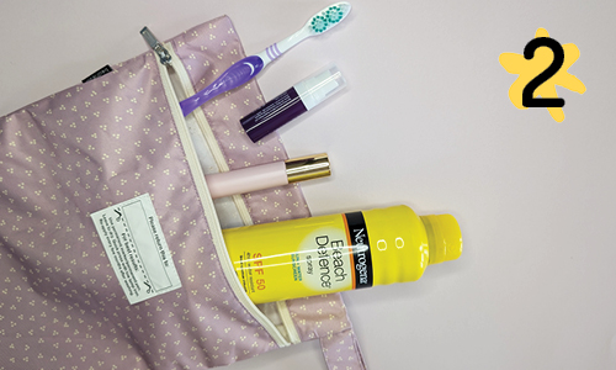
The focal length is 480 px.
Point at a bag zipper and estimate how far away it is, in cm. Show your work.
Location: (201, 185)
Opposite edges: (147, 27), (280, 345)
Span in pixels = sqrt((280 - 147)^2 + (345 - 27)^2) = 345 px
Actual span: about 23.4 cm
Distance = focal length * actual span / span in pixels = 480 * 23.4 / 345 = 32.6 cm
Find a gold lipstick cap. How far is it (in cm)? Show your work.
Location: (308, 168)
Opposite edges: (287, 172), (328, 164)
Span in pixels = sqrt((328 - 287)^2 + (172 - 164)^2) = 42 px
Actual span: about 2.9 cm
Distance = focal length * actual span / span in pixels = 480 * 2.9 / 42 = 33.1 cm
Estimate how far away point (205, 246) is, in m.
0.32
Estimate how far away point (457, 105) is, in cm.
35.3
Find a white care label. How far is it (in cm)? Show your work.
Location: (137, 248)
Opposite edges: (118, 204), (157, 295)
Span in pixels = sqrt((157 - 118)^2 + (295 - 204)^2) = 99 px
Actual span: about 6.5 cm
Distance = focal length * actual span / span in pixels = 480 * 6.5 / 99 = 31.5 cm
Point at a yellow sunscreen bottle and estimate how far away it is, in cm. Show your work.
Location: (339, 250)
Opposite edges: (233, 263), (460, 236)
Span in pixels = sqrt((460 - 233)^2 + (263 - 236)^2) = 229 px
Actual span: about 15.0 cm
Distance = focal length * actual span / span in pixels = 480 * 15.0 / 229 = 31.4 cm
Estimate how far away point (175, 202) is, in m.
0.31
